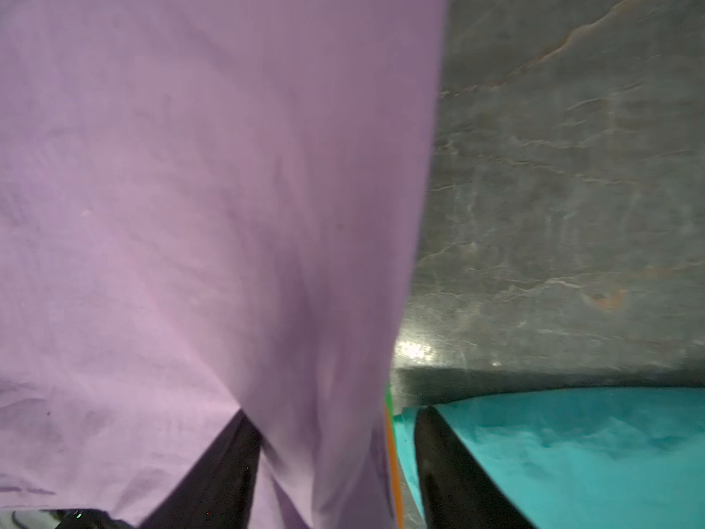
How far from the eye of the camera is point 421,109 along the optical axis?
6.54 inches

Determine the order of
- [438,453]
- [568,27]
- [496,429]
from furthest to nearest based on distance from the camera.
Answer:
[496,429], [568,27], [438,453]

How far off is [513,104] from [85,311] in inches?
8.44

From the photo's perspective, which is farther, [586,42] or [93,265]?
[586,42]

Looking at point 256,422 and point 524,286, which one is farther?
point 524,286

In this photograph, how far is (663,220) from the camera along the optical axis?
0.17 meters

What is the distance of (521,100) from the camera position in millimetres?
158

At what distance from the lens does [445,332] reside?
20.9 cm

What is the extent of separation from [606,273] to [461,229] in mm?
81

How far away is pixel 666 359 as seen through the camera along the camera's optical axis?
189 millimetres

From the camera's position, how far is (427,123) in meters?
0.17

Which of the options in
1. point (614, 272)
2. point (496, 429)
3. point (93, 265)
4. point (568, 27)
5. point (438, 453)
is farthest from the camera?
point (496, 429)

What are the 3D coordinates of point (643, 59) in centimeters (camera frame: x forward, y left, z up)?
(14.5, -13.3, 8.7)

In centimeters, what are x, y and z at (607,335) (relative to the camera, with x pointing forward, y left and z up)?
(19.0, -15.2, -4.0)

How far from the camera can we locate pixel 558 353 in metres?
0.20

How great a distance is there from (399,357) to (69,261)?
194mm

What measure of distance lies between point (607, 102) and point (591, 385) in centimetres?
15.7

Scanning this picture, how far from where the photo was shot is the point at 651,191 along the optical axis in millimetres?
161

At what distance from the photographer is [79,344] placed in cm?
11.3

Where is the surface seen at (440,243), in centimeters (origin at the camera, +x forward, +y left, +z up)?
(18.9, -5.4, 1.2)

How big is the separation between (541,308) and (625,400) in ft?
0.24

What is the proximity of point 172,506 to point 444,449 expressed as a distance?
6.0cm

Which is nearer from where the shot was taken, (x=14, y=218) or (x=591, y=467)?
(x=14, y=218)
